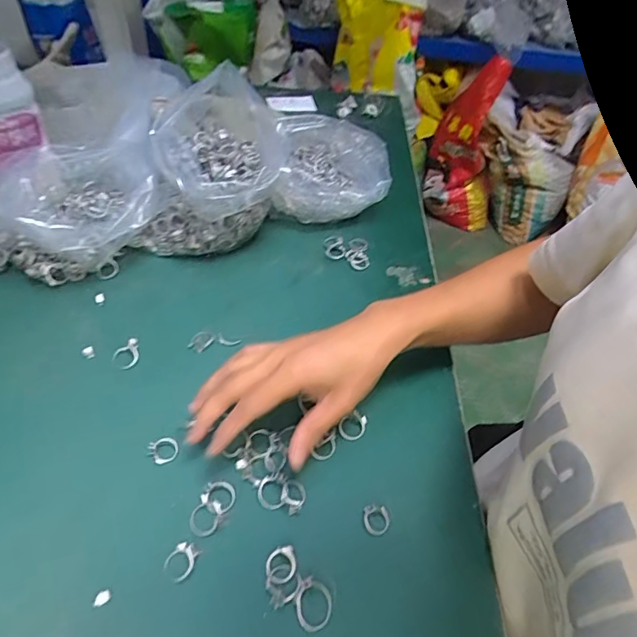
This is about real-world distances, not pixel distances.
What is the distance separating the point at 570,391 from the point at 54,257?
463 millimetres

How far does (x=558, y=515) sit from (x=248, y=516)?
195 mm

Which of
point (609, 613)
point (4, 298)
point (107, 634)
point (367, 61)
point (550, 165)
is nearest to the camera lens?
point (609, 613)

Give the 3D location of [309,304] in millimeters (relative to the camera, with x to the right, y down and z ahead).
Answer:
(-9, -15, 490)

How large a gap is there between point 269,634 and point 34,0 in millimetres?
2203

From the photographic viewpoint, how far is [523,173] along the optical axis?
1.750 m

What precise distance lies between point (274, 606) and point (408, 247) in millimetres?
390

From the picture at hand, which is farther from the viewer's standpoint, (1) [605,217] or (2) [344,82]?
(2) [344,82]

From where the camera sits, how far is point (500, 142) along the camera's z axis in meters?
1.716

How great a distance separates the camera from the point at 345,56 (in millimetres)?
1545

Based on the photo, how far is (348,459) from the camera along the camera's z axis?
36.4cm

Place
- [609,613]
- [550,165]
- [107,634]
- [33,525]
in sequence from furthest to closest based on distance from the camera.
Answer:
[550,165] > [33,525] > [107,634] > [609,613]

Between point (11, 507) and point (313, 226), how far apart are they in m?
0.390

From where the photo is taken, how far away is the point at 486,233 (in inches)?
74.26

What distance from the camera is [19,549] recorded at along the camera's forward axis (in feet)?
1.012

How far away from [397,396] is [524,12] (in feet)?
5.709

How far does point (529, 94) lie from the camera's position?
1.907 meters

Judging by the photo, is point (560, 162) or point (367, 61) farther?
point (560, 162)

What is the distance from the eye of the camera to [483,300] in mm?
379

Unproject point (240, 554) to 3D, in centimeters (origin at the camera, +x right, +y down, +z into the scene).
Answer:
(-5.1, 15.4, 31.2)

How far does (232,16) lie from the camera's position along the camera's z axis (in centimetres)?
159.1

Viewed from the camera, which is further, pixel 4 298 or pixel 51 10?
pixel 51 10

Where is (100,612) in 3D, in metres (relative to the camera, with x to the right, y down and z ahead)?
(-0.130, 0.175, 0.285)
